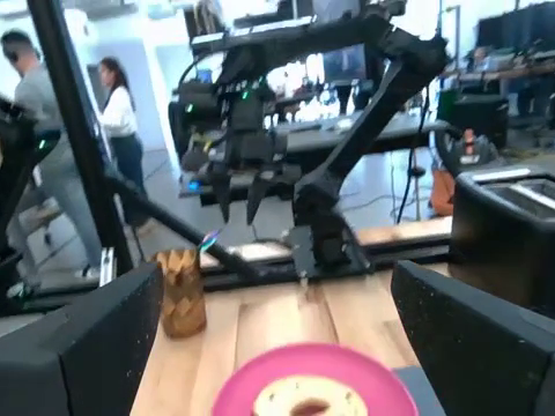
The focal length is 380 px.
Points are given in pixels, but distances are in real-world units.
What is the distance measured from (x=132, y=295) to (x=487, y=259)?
0.519m

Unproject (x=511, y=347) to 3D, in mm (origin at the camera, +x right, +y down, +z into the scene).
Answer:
(41, 25, 69)

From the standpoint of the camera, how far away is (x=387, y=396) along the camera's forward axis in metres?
0.381

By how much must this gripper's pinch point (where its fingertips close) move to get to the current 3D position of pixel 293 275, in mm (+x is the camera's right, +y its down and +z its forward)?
(24, 96, 534)

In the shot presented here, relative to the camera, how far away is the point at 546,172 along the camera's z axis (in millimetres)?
548

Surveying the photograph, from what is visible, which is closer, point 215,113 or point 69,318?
point 69,318

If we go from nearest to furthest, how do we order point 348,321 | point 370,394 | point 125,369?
1. point 125,369
2. point 370,394
3. point 348,321

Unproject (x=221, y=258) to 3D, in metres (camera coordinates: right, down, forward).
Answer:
(-0.096, 0.085, 0.626)

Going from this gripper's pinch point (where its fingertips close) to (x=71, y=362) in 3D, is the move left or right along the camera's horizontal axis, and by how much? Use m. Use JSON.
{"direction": "left", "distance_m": 0.034}

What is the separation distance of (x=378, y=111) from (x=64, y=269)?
2.735 m

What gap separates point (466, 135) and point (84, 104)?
257.5 centimetres

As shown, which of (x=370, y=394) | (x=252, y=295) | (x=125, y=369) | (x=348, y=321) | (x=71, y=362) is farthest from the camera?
(x=252, y=295)

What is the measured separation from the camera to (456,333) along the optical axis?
0.084 meters

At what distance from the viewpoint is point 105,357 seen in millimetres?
69

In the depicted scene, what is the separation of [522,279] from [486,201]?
105 mm

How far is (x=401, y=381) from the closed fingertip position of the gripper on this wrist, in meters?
0.337

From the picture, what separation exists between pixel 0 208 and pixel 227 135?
408 millimetres

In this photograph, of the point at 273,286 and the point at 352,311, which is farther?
the point at 273,286

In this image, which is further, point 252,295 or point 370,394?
point 252,295

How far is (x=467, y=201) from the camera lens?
539 mm

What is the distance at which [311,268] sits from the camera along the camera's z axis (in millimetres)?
642

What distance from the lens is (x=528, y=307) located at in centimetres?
42.8

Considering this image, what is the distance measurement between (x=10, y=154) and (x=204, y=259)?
1.232ft

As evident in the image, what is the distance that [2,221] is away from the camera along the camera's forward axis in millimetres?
601

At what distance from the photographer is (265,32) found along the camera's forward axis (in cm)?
53.0

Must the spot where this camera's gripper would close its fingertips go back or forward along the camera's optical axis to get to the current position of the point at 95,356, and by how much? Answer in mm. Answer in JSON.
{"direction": "back", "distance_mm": 45}

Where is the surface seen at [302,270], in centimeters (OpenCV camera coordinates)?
(4.0, 10.7, 63.9)
